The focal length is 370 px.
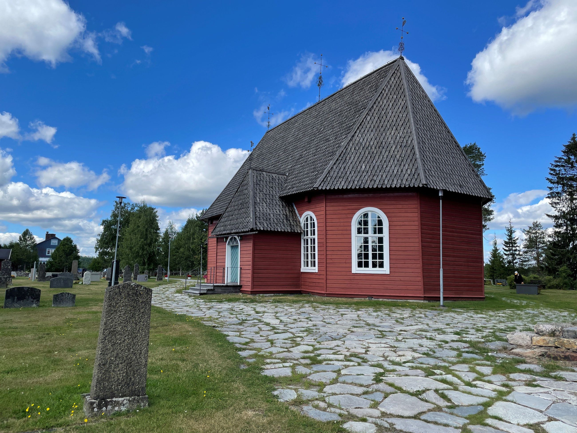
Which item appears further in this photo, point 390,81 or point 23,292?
point 390,81

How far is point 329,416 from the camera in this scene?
345 cm

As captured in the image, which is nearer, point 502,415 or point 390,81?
point 502,415

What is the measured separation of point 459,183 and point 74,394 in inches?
612

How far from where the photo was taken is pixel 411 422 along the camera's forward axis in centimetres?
335

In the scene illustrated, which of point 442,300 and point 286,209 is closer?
point 442,300

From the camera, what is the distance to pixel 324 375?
4.73m

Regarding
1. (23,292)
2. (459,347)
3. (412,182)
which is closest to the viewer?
(459,347)

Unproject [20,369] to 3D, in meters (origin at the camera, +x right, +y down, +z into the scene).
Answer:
(-3.39, 1.93, 4.73)

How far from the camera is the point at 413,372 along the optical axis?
15.9 feet

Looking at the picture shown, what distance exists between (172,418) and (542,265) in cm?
4220

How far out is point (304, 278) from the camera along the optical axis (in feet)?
57.6

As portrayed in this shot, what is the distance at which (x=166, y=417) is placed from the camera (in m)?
3.35

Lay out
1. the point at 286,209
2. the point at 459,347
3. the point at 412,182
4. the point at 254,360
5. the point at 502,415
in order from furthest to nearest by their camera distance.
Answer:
1. the point at 286,209
2. the point at 412,182
3. the point at 459,347
4. the point at 254,360
5. the point at 502,415

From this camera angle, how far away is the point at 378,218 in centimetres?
1548

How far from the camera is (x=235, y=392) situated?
4.04m

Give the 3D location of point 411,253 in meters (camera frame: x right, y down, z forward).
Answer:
(4.83, 1.44, 14.77)

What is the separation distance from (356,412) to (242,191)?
640 inches

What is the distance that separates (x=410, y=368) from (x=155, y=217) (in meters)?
44.7

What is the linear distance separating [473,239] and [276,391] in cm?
1469

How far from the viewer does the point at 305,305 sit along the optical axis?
44.4 feet

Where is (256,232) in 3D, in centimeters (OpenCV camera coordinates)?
(-142, 72, 1667)

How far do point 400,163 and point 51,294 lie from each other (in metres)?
16.2
